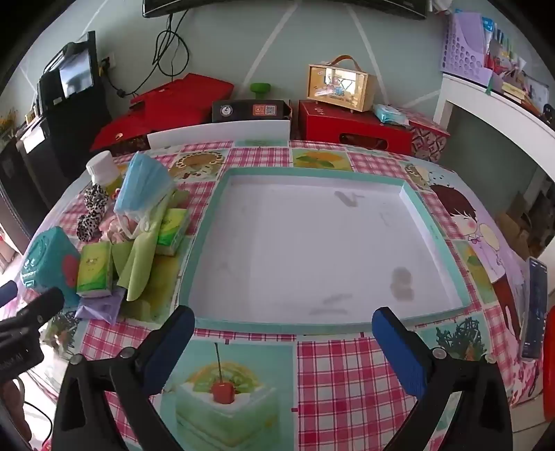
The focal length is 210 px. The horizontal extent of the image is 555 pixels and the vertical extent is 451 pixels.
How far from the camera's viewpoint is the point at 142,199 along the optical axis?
0.226 metres

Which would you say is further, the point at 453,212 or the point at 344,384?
the point at 453,212

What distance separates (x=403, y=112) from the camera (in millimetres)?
549

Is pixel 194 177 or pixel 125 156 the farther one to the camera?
pixel 125 156

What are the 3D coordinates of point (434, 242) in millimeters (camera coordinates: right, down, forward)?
(204, -3, 232)

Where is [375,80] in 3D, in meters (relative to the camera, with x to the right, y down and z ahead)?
(0.295, -0.516, 0.474)

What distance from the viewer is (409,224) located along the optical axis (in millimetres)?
272

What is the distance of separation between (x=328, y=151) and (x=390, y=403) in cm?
43.5

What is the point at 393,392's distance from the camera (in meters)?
0.135

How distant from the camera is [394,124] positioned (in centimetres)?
51.0

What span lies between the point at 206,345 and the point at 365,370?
0.469ft

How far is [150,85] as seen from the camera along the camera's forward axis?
555 mm

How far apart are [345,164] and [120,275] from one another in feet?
1.337

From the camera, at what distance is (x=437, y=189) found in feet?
1.136

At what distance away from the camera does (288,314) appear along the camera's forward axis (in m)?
0.189

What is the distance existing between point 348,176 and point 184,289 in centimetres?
27.5

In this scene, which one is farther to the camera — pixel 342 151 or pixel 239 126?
pixel 239 126

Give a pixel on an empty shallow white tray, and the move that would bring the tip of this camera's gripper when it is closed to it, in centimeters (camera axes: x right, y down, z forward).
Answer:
[205,222], offset (-8.8, -6.2, 10.3)
